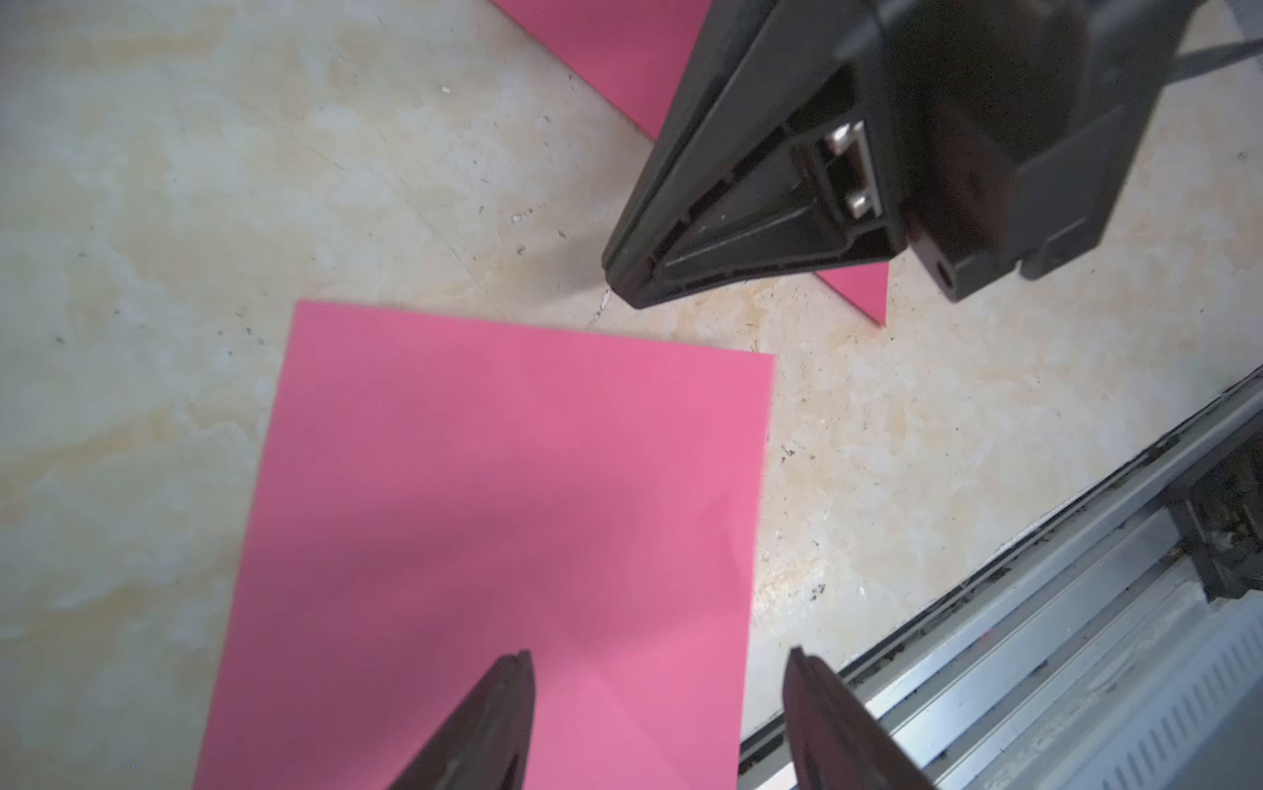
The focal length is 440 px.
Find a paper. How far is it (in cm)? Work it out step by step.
Location: (506, 495)
Opposite edges: (244, 544), (750, 602)
Span in pixels = √((750 - 244)² + (602 - 544)²) = 509 px
True span ≈ 19.2 cm
Distance from the camera = focal length · true span / span in pixels = 440 · 19.2 / 509 = 16.6 cm
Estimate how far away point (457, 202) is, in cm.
18.8
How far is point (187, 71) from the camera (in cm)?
16.8
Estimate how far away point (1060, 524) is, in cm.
24.9
